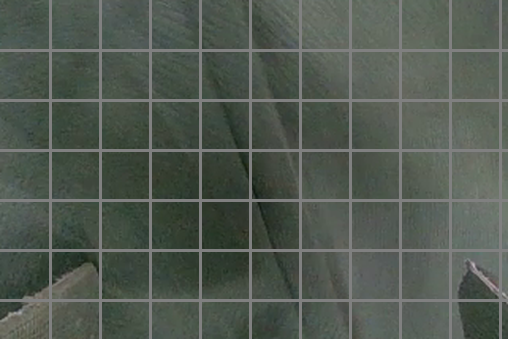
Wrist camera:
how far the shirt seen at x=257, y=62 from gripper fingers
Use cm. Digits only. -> 5.1
